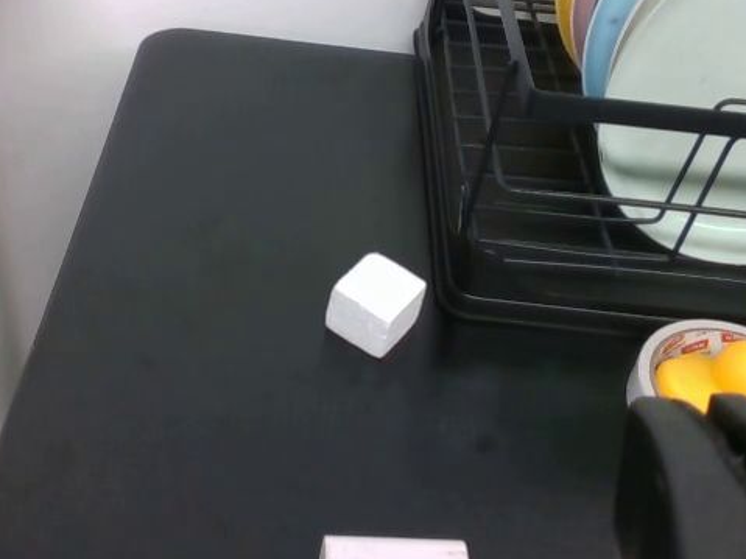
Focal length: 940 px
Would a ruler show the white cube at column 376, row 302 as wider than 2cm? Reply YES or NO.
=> YES.
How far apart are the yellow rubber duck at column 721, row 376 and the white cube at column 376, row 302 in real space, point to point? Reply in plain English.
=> Straight-line distance, the yellow rubber duck at column 721, row 376 to the white cube at column 376, row 302: 16.3cm.
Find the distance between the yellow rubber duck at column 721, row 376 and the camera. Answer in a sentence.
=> The yellow rubber duck at column 721, row 376 appears at a camera distance of 43.8cm.
